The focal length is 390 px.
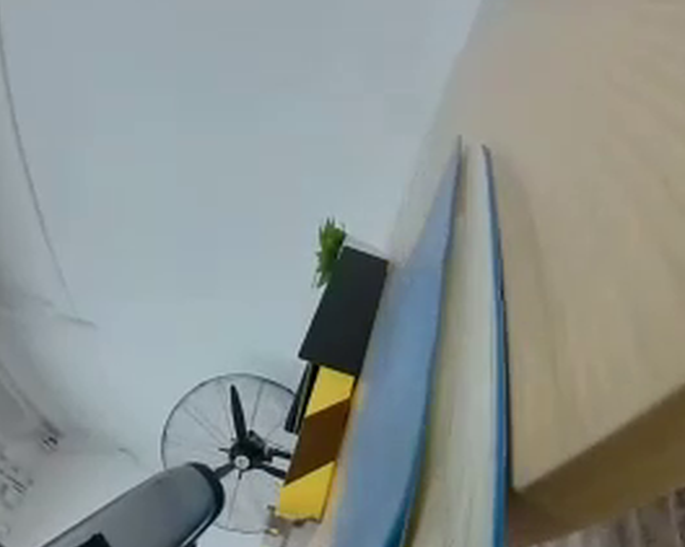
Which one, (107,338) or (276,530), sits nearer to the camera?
(276,530)

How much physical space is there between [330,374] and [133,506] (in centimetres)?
35.6

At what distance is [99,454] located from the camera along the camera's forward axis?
287.7cm

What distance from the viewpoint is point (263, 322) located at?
5.055 feet

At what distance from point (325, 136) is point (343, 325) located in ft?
2.250

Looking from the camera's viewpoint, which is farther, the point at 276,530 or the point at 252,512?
the point at 252,512

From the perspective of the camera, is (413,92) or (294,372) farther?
(294,372)

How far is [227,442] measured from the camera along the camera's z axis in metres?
1.615

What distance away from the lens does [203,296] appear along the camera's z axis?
5.010 feet

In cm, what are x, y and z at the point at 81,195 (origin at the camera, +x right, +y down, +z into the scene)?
(-93.4, -32.3, 135.3)

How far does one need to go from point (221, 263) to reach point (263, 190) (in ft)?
1.140

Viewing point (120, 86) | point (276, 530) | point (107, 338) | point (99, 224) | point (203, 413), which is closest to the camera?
point (276, 530)

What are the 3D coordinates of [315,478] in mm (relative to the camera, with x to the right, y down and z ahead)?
(-31, 201, 354)

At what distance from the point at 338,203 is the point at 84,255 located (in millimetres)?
1122

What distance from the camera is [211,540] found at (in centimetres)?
258.3

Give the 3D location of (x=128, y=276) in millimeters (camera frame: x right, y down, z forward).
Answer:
(-873, -23, 1557)

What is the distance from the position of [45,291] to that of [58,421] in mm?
1748

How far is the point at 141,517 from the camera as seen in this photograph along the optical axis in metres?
0.105

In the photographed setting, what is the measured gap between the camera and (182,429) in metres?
1.581

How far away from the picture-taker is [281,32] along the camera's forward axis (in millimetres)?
918

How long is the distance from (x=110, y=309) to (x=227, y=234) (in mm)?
854

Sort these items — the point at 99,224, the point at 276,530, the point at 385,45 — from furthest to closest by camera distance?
the point at 99,224
the point at 385,45
the point at 276,530

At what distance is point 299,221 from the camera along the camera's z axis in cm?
122.8
